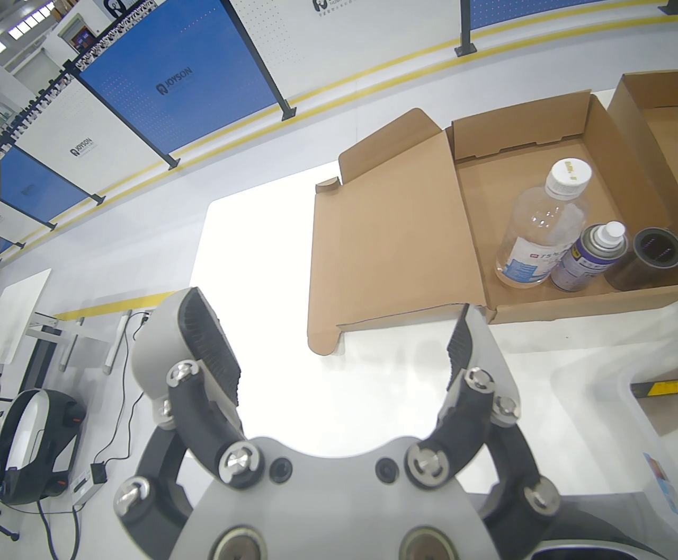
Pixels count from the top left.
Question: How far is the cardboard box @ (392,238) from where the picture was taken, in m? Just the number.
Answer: 0.398

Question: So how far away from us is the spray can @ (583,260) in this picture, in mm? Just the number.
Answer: 256

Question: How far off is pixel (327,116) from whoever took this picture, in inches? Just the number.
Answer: 78.8

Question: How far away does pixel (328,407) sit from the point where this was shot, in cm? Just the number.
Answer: 37.7

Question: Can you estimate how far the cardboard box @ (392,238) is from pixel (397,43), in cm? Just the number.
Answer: 228.9

